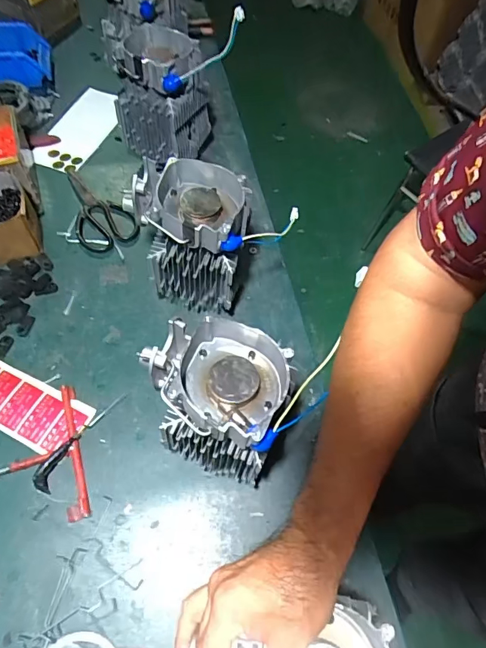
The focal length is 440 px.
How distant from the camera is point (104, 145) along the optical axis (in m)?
0.819

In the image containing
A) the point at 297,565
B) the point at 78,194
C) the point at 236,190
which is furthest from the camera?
the point at 78,194

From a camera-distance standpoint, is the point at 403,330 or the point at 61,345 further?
the point at 61,345

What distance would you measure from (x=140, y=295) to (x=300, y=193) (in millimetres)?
1378

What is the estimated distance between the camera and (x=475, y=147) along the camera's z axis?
0.255 m

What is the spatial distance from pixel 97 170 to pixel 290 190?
1.183m

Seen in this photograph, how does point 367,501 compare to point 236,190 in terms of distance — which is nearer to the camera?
point 367,501

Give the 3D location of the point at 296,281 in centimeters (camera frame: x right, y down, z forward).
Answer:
(19.4, -15.3, 160.1)

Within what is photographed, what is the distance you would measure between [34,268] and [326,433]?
22.22 inches

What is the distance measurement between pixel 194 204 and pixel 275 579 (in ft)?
1.364

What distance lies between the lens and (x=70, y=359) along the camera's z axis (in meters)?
0.648

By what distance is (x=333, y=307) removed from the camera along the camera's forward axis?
1583 millimetres

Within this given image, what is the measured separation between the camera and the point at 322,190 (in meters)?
1.993

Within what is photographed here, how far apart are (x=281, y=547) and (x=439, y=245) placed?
25.1cm

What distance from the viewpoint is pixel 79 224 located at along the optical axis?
75.9 cm

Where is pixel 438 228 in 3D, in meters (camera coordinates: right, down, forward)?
(0.129, -0.063, 0.290)

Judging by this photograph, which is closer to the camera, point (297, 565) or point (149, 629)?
point (297, 565)

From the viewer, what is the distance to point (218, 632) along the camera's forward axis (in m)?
0.311

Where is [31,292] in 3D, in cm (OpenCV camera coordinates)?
(-33.0, -5.0, 69.0)

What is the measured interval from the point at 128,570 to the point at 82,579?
5.2 cm

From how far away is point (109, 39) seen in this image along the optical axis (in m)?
0.678

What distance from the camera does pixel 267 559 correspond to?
0.335m

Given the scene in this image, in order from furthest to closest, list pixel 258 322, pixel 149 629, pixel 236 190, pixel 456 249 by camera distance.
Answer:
pixel 258 322 > pixel 236 190 > pixel 149 629 > pixel 456 249
